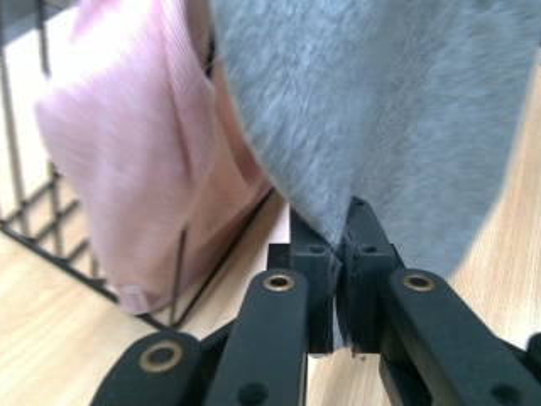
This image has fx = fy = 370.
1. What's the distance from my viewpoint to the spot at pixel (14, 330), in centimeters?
23.9 centimeters
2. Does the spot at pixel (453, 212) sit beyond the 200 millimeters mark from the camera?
No
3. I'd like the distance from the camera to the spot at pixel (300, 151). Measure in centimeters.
8.6 centimeters
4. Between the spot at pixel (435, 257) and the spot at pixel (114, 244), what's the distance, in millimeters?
149 millimeters
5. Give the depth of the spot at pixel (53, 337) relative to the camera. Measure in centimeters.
23.7 centimeters
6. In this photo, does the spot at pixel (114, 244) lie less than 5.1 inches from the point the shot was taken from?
No
